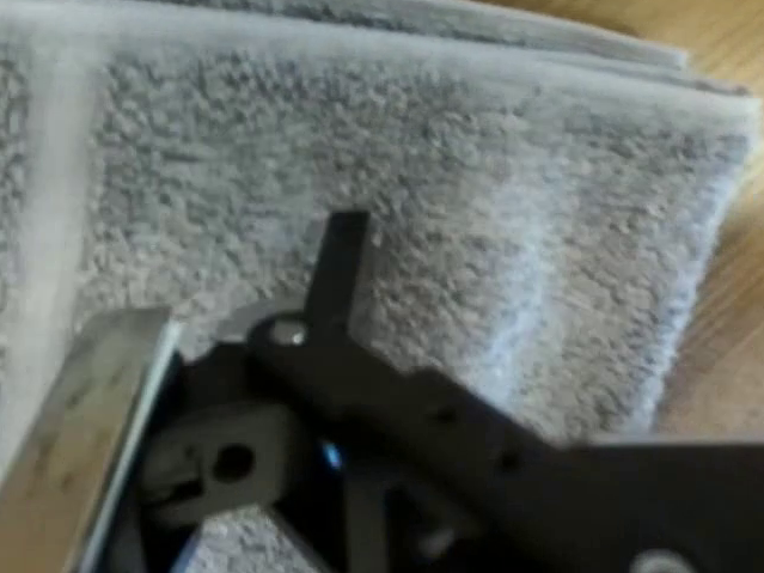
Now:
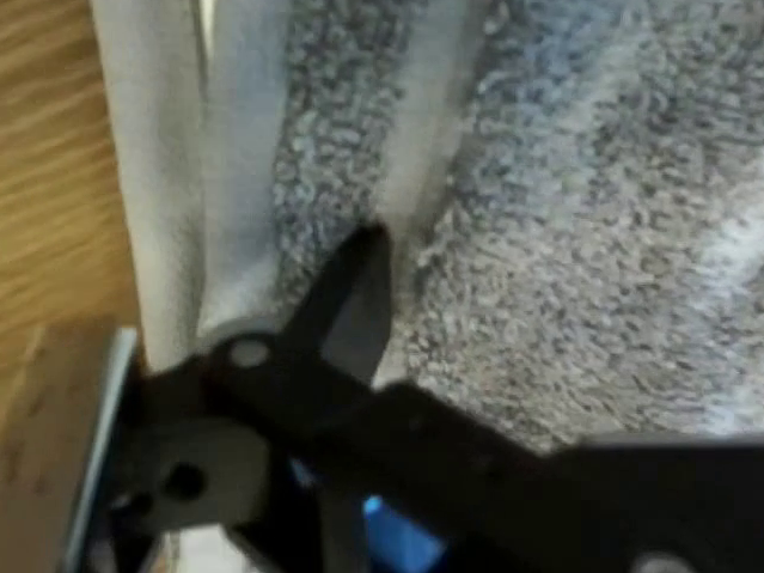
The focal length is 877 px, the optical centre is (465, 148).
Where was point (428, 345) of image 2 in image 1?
hidden
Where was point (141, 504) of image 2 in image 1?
on the gripper
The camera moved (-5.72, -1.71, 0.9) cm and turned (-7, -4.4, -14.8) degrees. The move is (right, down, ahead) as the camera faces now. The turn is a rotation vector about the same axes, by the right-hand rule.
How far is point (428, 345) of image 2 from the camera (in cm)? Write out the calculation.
Same point in image 1: hidden, so can't triangulate
Depth: about 16.6 cm
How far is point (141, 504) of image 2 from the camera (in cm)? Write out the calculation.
Same point in image 1: it moves with the camera, so can't triangulate
Depth: about 9.7 cm
